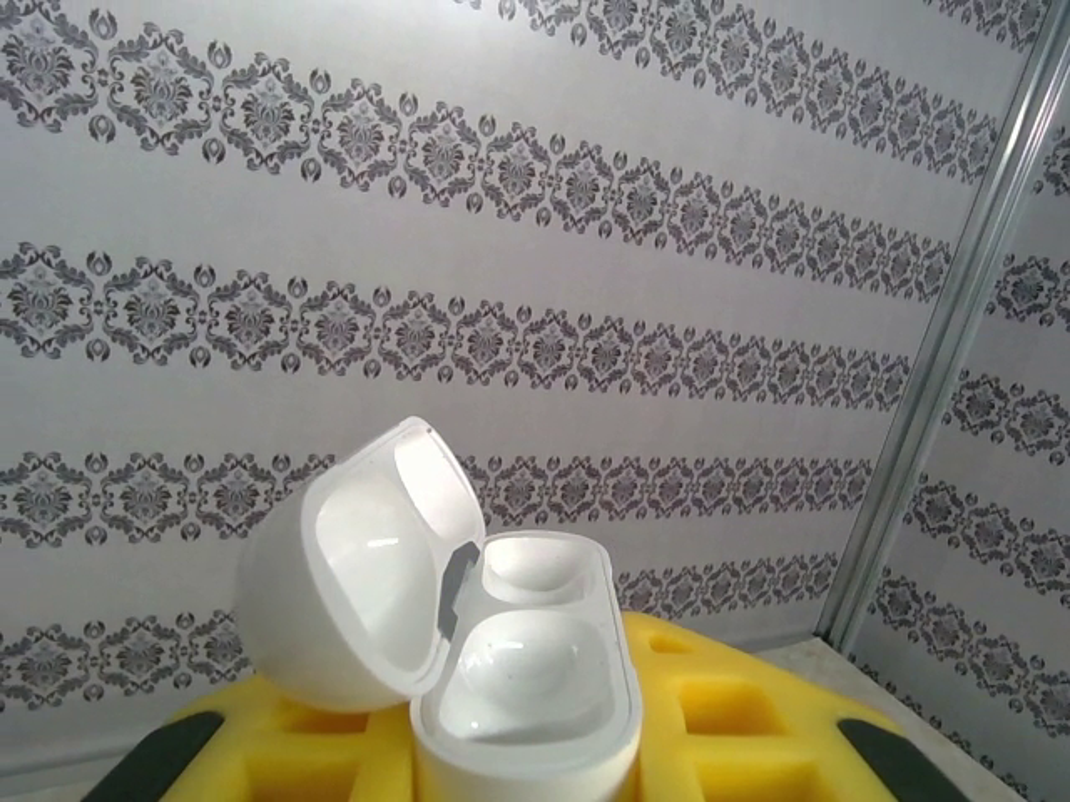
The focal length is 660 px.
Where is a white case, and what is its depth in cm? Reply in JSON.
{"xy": [527, 685], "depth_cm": 6.7}
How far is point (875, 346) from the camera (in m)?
0.752
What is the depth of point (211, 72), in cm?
39.7
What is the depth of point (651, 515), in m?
0.687
